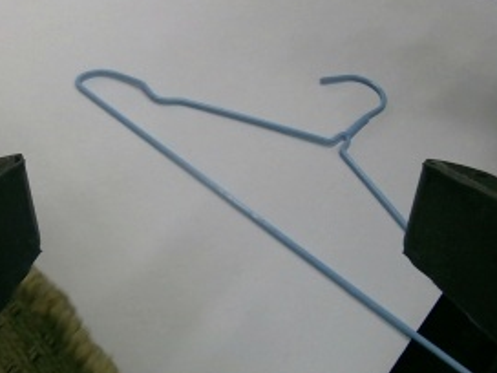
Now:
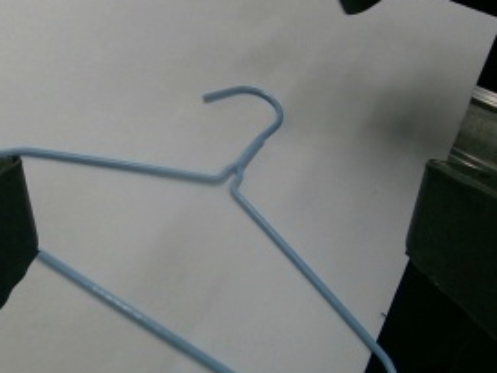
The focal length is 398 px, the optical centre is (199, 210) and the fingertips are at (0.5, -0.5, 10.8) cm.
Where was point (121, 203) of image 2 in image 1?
[253, 148]
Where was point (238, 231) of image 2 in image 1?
[344, 181]
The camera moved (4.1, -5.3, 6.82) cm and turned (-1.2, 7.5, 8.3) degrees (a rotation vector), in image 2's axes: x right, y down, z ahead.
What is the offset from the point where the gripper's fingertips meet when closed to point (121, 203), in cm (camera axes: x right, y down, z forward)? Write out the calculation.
In image 1: (253, 148)
Lens distortion: small
With the camera's turn undone = (253, 148) rotated by (1.2, -7.5, -8.3) degrees = (191, 137)
Parallax in x = 191 - 121 = 70 px
Pixels from centre = 191 - 199 = -8 px
Depth = (focal length × move right - pixels from centre × move ahead) / parallax = (398 × 4.1 - (-8) × 6.82) / 70 = (1631.8 - (-54.56)) / 70 = 1686.36 / 70 = 24.1 cm
Right of the camera = (x - centre x) × depth / focal length = (121 - 199) × 24.1 / 398 = -4.7 cm
Down from the camera = (y - centre y) × depth / focal length = (203 - 210) × 24.1 / 398 = -0.4 cm
From the fingertips = (right, down, depth) - fingertips = (-4.7, -0.4, 24.1) - (0.5, -0.5, 10.8) = (-5.2, 0.1, 13.3) cm
Between the fingers? no
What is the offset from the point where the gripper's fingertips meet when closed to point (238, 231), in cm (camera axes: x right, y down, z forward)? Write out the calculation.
In image 1: (344, 181)
Lens distortion: small
With the camera's turn undone = (344, 181) rotated by (1.2, -7.5, -8.3) degrees = (282, 158)
Parallax in y = 158 - 231 = -73 px
Pixels from centre = 158 - 210 = -52 px
Depth = (focal length × move down - pixels from centre × move ahead) / parallax = (398 × (-5.3) - (-52) × 6.82) / (-73) = (-2109.4 - (-354.64)) / (-73) = -1754.76 / (-73) = 24.0 cm
Right of the camera = (x - centre x) × depth / focal length = (238 - 199) × 24.0 / 398 = 2.4 cm
Down from the camera = (y - centre y) × depth / focal length = (231 - 210) × 24.0 / 398 = 1.3 cm
From the fingertips = (right, down, depth) - fingertips = (2.4, 1.3, 24.0) - (0.5, -0.5, 10.8) = (1.9, 1.8, 13.2) cm
Between the fingers? no
